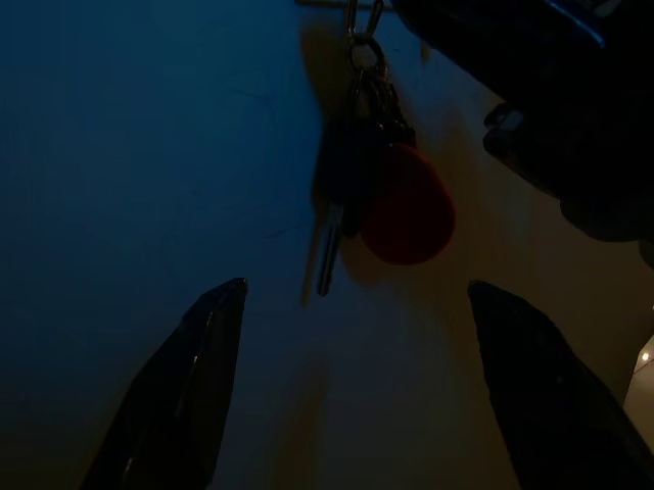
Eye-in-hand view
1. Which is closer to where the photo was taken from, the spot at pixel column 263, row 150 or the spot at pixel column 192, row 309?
spot at pixel column 192, row 309
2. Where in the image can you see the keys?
column 380, row 184
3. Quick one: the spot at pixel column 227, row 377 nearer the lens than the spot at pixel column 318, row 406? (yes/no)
Yes
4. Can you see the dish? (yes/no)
No
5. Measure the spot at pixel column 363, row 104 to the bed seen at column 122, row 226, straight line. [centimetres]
Not in frame
